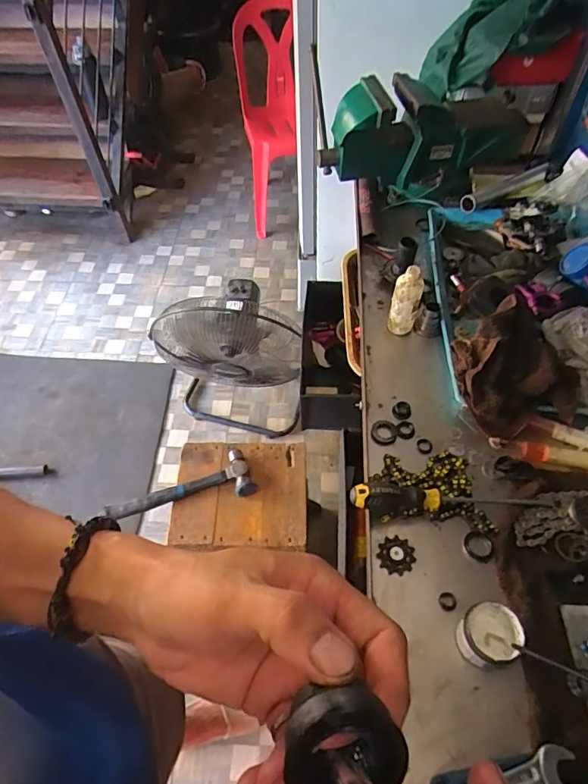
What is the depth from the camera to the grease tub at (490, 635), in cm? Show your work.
Edge pixels: (455, 635), (525, 636)
Physical span across the view ≈ 7.0 cm
Apparent span = √((525 - 455)² + (636 - 635)²) = 70 px
Focal length ≈ 480 px
Distance = focal length · physical span / apparent span = 480 · 7.0 / 70 = 48.0 cm
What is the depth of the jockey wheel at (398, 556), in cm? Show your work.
Edge pixels: (396, 535), (396, 575)
Physical span across the view ≈ 4.6 cm
Apparent span = 575 - 535 = 40 px
Distance = focal length · physical span / apparent span = 480 · 4.6 / 40 = 55.2 cm
